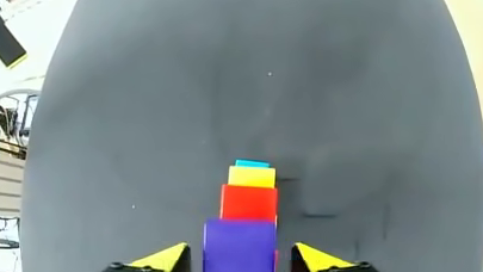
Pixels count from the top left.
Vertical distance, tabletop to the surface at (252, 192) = 0.12 m
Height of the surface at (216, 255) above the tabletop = 0.15 m
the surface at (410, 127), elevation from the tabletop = 0.00 m
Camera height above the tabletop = 0.25 m
